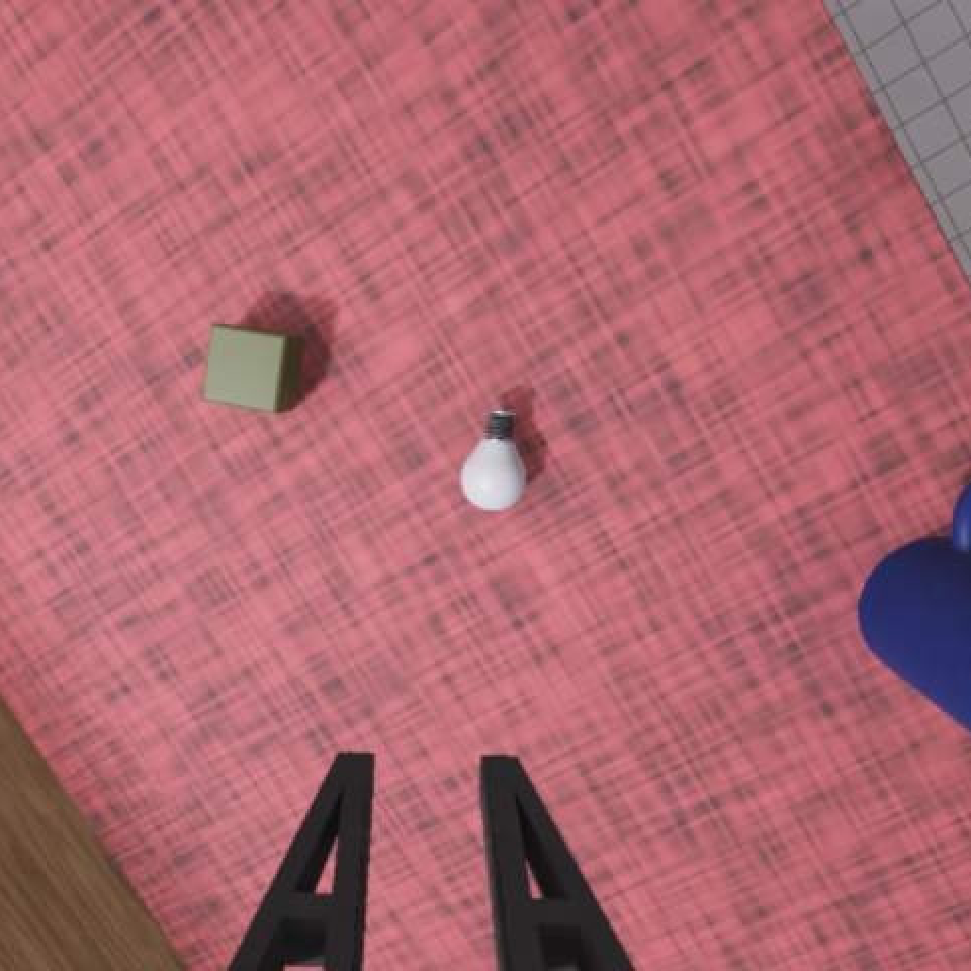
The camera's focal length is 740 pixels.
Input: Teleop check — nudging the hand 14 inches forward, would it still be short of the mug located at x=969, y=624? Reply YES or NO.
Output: NO
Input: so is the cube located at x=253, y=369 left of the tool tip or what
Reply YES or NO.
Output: YES
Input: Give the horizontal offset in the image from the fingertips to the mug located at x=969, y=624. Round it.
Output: The TCP must translate sideways to align with the mug located at x=969, y=624, by 8 inches right.
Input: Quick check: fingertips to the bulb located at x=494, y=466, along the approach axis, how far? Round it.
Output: The gripper's remaining advance to be level with the bulb located at x=494, y=466 is 9 inches.
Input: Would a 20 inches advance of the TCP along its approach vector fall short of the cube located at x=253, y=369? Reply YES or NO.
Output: NO
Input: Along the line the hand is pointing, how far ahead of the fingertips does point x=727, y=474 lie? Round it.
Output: Measured along the approach axis, the fingertips are short of point x=727, y=474 by 9 inches.
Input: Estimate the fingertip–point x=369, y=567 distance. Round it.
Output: Measured at the fingertips, my distance to point x=369, y=567 is 10 inches.
